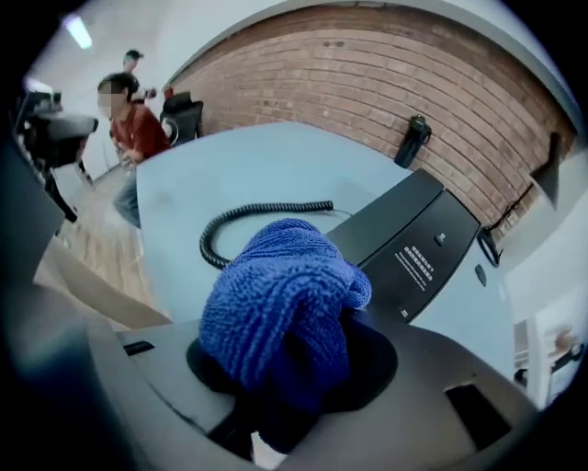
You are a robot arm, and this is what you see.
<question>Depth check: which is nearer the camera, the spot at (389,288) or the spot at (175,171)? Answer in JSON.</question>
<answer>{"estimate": "spot at (389,288)"}</answer>
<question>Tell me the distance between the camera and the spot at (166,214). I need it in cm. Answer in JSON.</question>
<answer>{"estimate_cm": 17.2}</answer>
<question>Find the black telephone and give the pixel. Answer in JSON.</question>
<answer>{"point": [418, 244]}</answer>
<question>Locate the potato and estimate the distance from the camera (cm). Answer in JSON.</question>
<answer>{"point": null, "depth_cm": null}</answer>
